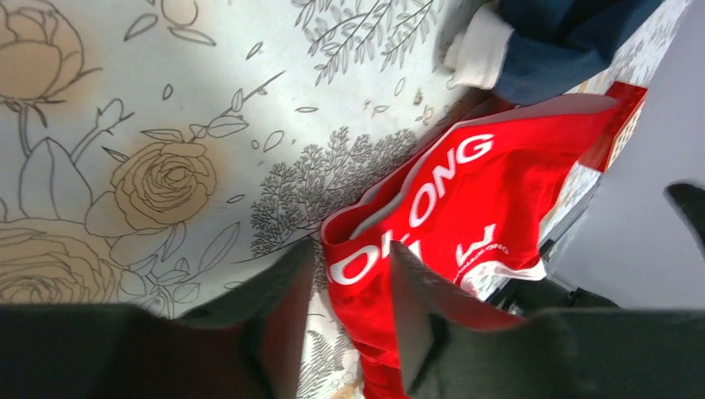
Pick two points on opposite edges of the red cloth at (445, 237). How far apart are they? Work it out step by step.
Actual span ≈ 17.4 cm
Edge pixels: (345, 326), (605, 97)
Apparent span = √((605 − 345)² + (326 − 97)²) = 346 px
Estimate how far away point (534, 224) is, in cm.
25.3
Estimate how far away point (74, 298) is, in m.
0.09
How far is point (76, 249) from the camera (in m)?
0.09
